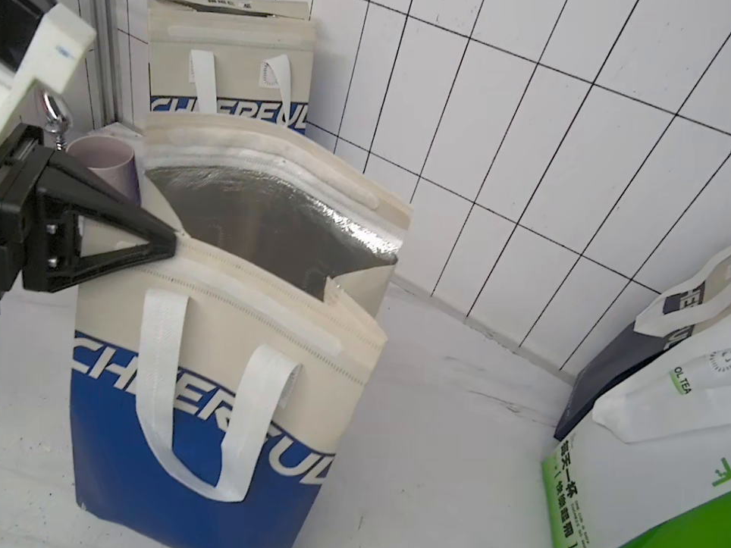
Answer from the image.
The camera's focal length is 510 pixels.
Operator: depth from camera for the bag at x=220, y=412
Tell me briefly.
Robot: 0.308 m or so.
Operator: Determine whether the spot at x=438, y=324 is positioned farther from the camera than the spot at x=388, y=434.
Robot: Yes
Operator: How far from the camera would you say the spot at x=617, y=64 is? Tell me briefly.
Robot: I'd say 0.576 m.
